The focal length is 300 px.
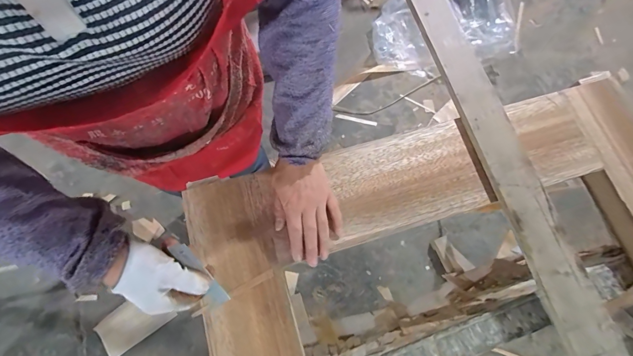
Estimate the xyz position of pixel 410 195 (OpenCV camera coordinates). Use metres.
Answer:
(0.152, 0.028, 0.482)

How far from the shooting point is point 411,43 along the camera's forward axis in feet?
4.952

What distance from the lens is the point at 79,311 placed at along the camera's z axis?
1.163 metres

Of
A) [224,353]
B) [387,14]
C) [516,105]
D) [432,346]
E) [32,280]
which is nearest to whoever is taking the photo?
[224,353]

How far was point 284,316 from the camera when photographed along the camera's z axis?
0.424 meters

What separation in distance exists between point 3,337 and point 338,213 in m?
1.516

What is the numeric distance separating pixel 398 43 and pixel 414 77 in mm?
194

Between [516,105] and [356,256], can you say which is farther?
[356,256]

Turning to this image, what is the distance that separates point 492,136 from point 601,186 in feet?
0.712

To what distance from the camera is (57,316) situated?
3.848 ft

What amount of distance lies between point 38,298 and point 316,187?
1.425 metres

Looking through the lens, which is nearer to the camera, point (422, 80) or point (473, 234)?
point (473, 234)

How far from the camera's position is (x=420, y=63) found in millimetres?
1532

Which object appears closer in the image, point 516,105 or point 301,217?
point 301,217

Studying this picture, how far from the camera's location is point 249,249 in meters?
0.449

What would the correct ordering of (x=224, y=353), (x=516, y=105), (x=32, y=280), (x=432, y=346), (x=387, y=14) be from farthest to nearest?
(x=387, y=14) → (x=32, y=280) → (x=516, y=105) → (x=432, y=346) → (x=224, y=353)

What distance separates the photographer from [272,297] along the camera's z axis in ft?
1.414

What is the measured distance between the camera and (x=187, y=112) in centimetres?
42.4

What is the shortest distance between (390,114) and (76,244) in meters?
1.296

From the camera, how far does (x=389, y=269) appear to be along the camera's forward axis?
1215 mm

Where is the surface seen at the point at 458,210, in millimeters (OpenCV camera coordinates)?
(225, 51, 475)

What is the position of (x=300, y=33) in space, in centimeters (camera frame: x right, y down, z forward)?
(-1.8, -16.5, 34.1)

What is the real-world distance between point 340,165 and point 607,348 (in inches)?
17.68
